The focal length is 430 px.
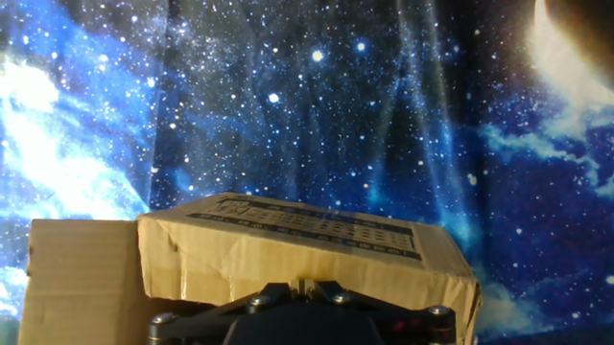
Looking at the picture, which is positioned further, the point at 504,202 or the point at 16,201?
the point at 16,201

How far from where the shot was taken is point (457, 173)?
14.19 inches

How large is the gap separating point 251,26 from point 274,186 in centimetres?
14.1

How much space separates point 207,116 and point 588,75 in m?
0.32

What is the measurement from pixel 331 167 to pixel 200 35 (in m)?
0.17

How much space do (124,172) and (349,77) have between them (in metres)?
0.23

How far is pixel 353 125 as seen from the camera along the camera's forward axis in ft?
1.22

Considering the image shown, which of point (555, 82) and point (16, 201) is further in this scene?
point (16, 201)

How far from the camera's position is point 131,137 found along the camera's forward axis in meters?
0.41

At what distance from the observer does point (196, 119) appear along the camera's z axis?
0.40 meters

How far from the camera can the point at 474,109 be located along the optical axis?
354mm

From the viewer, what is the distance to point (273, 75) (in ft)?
1.24

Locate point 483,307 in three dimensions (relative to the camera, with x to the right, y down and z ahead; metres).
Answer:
(0.148, 0.119, 0.373)

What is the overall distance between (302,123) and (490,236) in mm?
186

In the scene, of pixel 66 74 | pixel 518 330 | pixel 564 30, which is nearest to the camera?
pixel 564 30

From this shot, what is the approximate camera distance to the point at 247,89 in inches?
15.14

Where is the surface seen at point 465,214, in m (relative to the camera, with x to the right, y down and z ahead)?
(0.130, 0.038, 0.364)

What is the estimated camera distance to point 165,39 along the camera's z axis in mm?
390

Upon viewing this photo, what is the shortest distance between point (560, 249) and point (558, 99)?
0.12m

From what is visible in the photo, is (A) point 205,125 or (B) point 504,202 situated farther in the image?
(A) point 205,125

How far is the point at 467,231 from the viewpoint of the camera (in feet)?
1.20

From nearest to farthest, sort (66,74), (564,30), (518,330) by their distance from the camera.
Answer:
1. (564,30)
2. (518,330)
3. (66,74)

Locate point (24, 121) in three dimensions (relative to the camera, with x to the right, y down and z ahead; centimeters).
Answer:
(-27.7, -4.6, 42.2)
